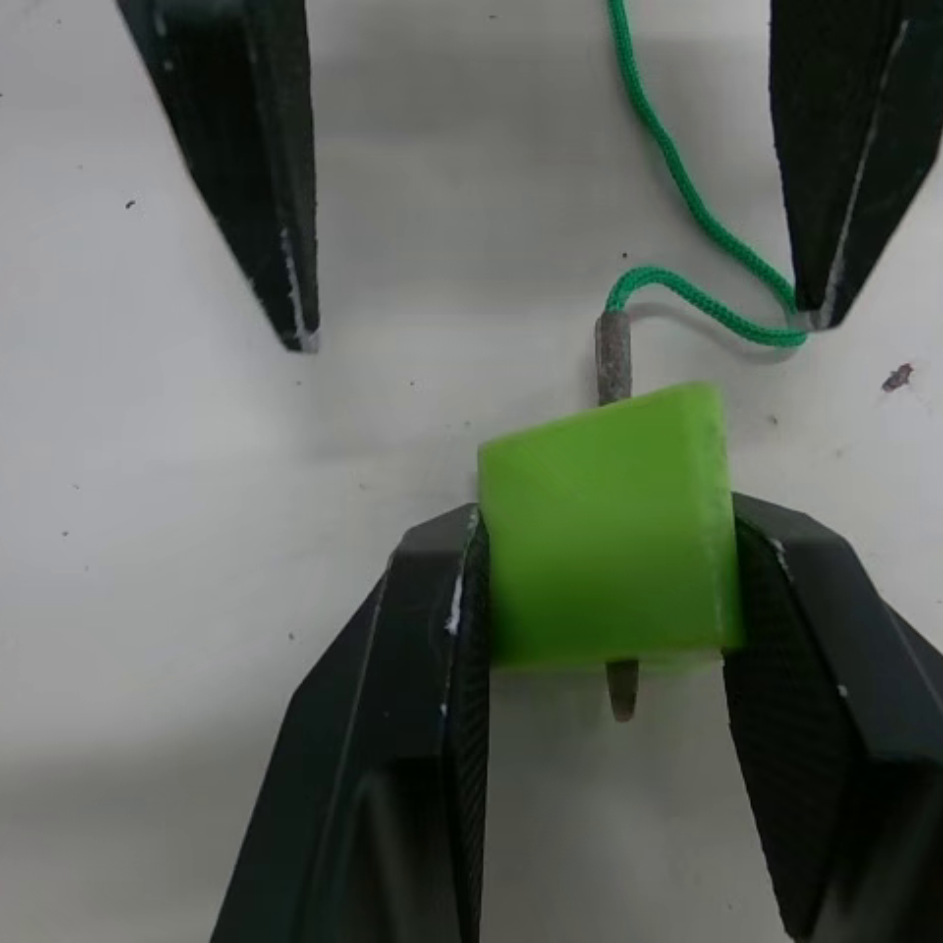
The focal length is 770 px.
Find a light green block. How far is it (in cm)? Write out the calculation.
Pixel: (604, 501)
Edge pixels: (597, 409), (619, 658)
Apparent span = √((619 - 597)² + (658 - 409)²) = 250 px
Real span ≈ 2.7 cm
Depth = focal length × real span / apparent span = 770 × 2.7 / 250 = 8.3 cm
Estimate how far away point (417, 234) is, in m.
0.118
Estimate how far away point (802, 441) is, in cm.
11.4
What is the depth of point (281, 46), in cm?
7.3
